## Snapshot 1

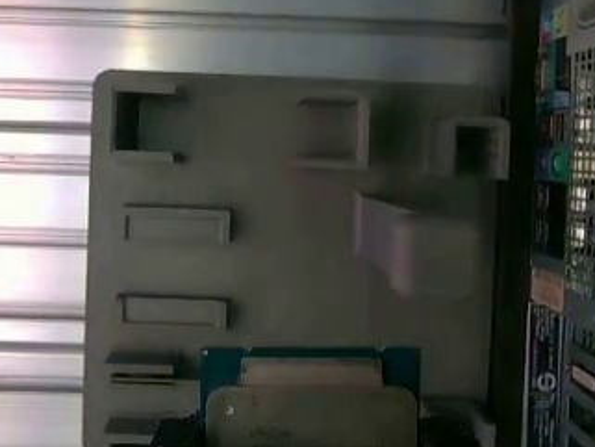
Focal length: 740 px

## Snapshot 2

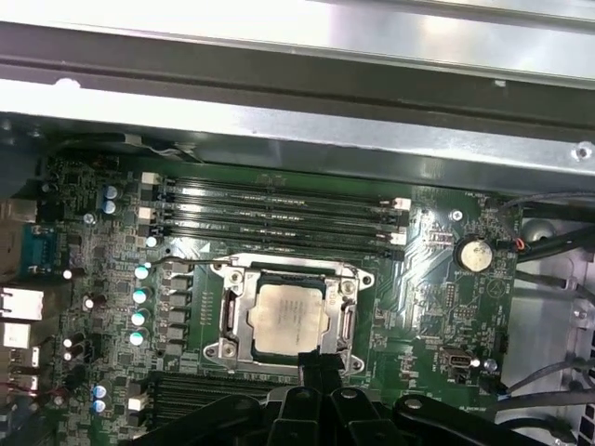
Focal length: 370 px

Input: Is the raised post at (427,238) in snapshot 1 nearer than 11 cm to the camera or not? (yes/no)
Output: No.
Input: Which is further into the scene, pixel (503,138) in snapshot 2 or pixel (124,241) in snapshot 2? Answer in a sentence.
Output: It would be pixel (124,241) in snapshot 2.
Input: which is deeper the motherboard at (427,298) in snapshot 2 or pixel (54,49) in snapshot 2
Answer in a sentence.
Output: The motherboard at (427,298) in snapshot 2 is deeper.
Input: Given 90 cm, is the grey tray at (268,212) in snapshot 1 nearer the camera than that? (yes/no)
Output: Yes.
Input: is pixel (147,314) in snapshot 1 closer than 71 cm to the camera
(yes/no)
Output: Yes.
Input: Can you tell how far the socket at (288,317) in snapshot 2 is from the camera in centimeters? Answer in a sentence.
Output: It's about 22.9 cm away.
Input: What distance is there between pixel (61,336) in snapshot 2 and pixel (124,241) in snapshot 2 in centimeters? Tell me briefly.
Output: Around 7.4 cm.
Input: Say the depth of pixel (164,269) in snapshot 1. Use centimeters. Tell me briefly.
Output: About 38.6 cm from the camera.
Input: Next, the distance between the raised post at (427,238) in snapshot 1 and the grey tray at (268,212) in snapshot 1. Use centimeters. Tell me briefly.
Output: Approximately 14.7 cm.
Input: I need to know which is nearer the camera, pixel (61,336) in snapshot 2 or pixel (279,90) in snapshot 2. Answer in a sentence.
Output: Pixel (279,90) in snapshot 2 is nearer.
